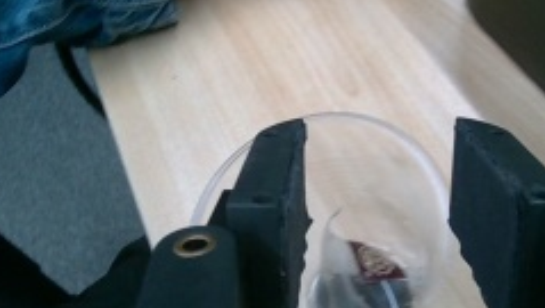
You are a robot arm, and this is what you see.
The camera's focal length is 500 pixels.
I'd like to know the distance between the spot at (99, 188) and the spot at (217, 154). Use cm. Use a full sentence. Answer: The direct distance between the spot at (99, 188) and the spot at (217, 154) works out to 88.3 centimetres.
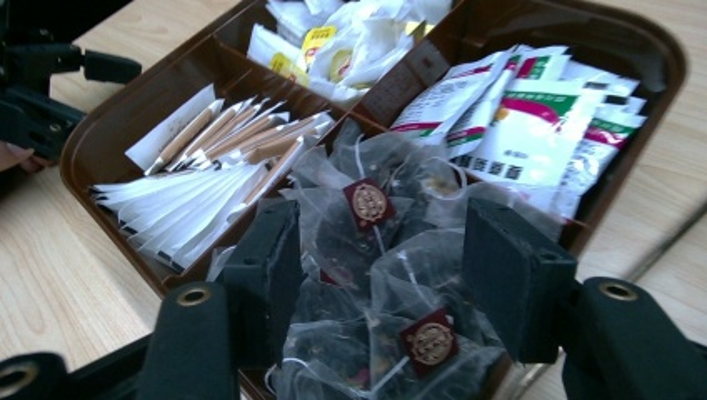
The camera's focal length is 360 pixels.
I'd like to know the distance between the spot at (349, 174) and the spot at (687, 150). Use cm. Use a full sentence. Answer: The direct distance between the spot at (349, 174) and the spot at (687, 150) works out to 20.3 centimetres.
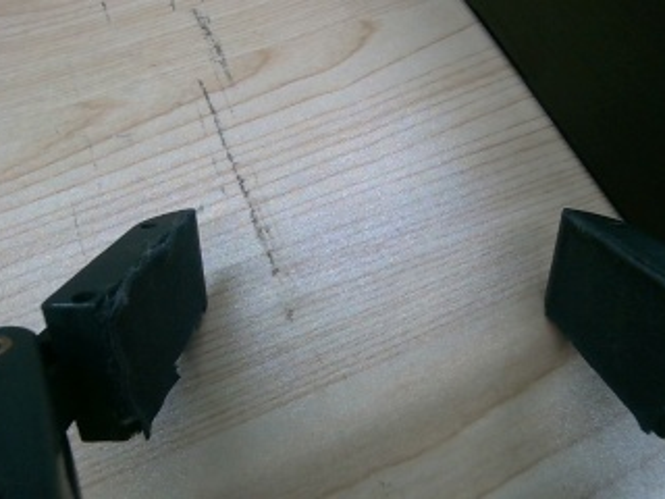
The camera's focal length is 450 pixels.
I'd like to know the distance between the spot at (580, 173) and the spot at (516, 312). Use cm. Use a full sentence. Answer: The direct distance between the spot at (580, 173) and the spot at (516, 312) works out to 4.5 centimetres.
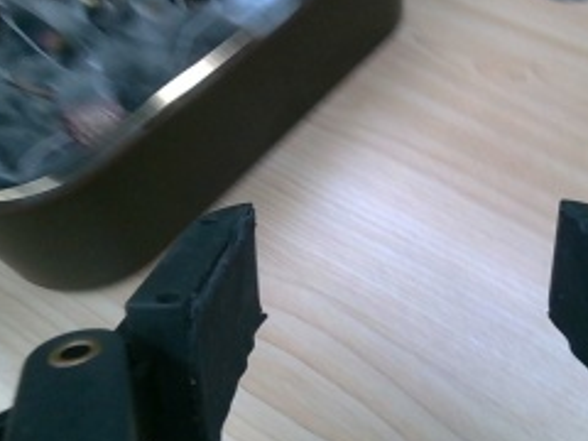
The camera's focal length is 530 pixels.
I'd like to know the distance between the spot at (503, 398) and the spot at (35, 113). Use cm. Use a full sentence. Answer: The direct distance between the spot at (503, 398) and the spot at (35, 113) works out to 20.5 centimetres.
